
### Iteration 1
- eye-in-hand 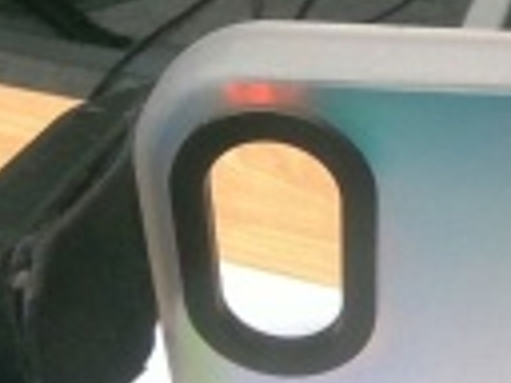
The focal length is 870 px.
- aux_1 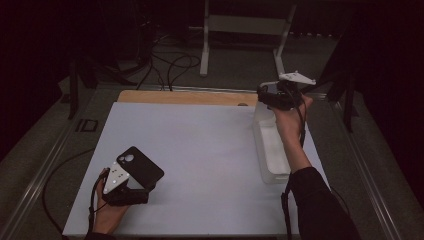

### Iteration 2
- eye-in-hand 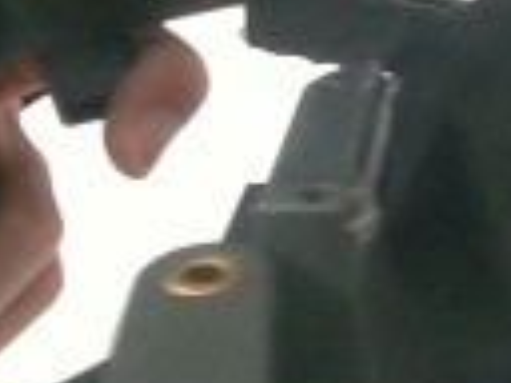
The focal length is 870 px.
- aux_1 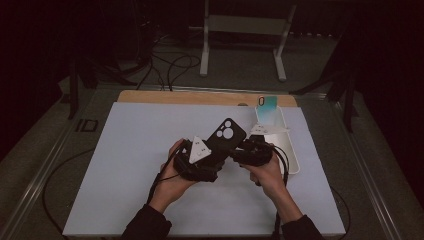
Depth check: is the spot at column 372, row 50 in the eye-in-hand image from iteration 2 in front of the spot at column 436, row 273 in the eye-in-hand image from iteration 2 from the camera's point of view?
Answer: No
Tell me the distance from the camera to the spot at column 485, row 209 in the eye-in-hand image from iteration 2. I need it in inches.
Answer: 3.6 inches or so.
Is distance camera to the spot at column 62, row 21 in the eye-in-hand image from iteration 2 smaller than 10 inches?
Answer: Yes
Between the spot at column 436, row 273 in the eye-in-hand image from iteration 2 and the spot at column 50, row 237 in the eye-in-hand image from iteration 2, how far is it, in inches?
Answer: About 4.7 inches apart.
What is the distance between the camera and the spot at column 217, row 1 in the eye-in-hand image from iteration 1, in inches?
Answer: Maybe 64.2 inches.
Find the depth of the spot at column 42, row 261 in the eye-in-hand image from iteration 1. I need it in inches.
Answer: Close to 2.8 inches.
